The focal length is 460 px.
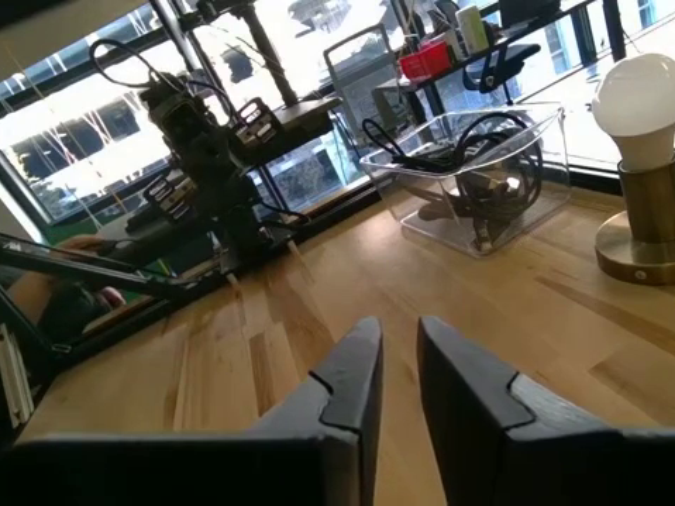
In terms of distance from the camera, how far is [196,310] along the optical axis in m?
0.69

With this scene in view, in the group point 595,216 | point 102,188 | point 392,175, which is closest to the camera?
point 595,216

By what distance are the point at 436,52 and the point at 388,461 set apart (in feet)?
7.85

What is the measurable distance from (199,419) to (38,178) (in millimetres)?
3446

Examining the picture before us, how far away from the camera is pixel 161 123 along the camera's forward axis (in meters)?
0.57

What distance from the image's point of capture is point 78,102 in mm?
3160

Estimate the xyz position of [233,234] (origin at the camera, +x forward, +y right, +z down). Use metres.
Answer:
(0.734, -0.164, -0.029)

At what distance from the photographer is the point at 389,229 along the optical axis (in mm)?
637

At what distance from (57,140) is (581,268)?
3.60 m

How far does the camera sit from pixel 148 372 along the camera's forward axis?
581 mm

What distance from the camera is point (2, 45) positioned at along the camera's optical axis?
294.6 centimetres

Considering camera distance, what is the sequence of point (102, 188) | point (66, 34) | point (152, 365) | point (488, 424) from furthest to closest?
point (102, 188) → point (66, 34) → point (152, 365) → point (488, 424)

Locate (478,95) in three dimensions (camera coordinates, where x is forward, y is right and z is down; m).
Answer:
(3.242, 1.022, -1.139)

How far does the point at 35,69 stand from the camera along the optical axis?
9.982ft

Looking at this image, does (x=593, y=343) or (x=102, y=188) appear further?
(x=102, y=188)

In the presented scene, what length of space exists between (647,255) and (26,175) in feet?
12.31

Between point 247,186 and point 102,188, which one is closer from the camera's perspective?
point 247,186

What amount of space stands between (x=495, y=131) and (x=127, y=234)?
36.44 inches

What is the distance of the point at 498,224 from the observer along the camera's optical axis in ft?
1.48

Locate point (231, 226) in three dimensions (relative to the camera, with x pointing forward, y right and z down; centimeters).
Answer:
(72.9, -16.5, -4.2)

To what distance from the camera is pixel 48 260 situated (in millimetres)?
685

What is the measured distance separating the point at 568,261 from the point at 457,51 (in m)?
2.28

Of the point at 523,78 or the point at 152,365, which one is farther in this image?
the point at 523,78
